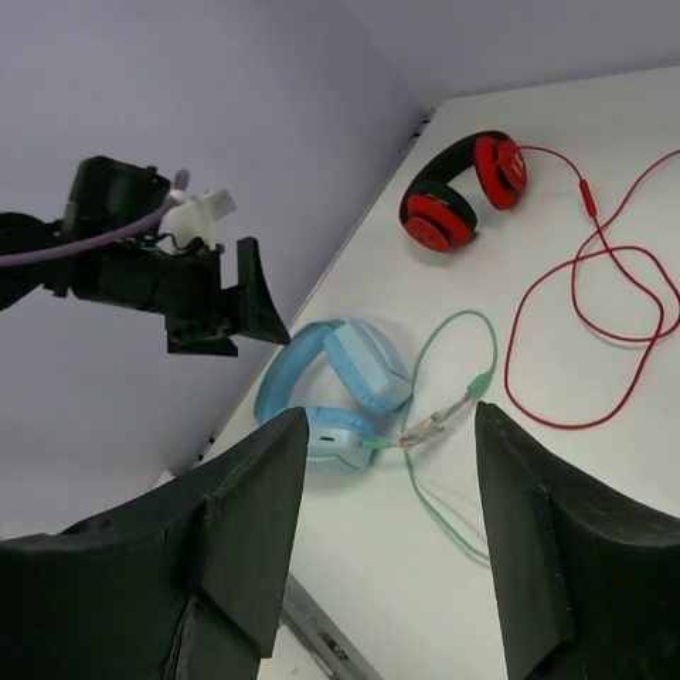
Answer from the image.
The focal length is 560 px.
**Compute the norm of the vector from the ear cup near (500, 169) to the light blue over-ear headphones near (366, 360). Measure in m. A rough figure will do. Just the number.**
0.26

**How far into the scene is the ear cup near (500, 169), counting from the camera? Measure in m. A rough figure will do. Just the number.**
0.61

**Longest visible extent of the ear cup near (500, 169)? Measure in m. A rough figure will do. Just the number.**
0.08

